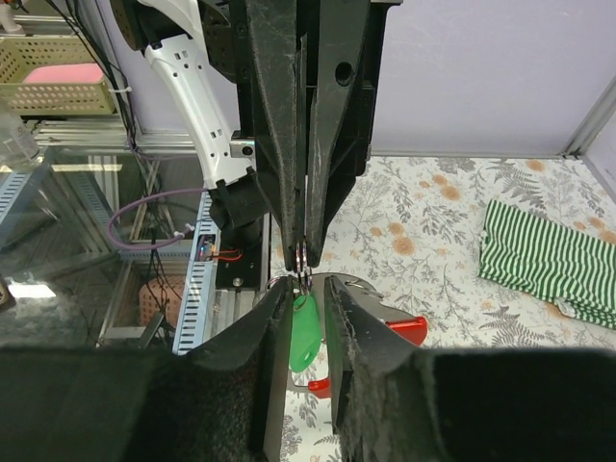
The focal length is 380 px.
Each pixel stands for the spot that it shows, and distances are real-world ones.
Operator: How far do you reckon the spot at pixel column 226, row 64 is from the spot at pixel column 580, row 268?
Robot: approx. 0.656 m
Operator: Give me the depth of the spot at pixel column 226, row 64.
Robot: approx. 0.300 m
Operator: what depth is the spot at pixel column 580, row 268 at
Robot: approx. 0.637 m
